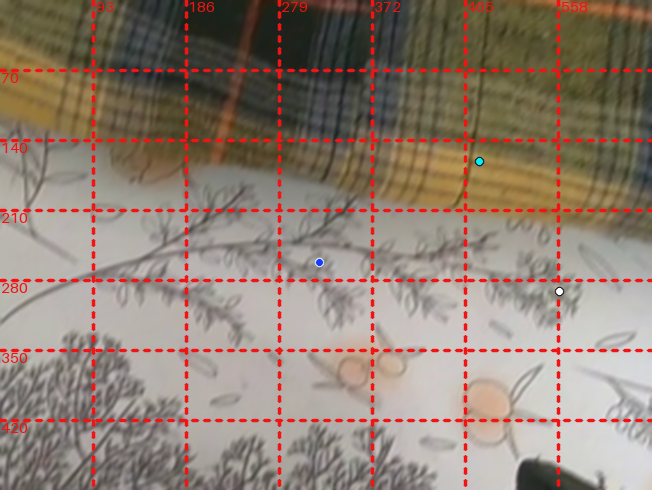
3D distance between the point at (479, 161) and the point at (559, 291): 0.043 m
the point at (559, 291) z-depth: 0.216 m
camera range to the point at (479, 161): 0.192 m
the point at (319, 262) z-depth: 0.202 m
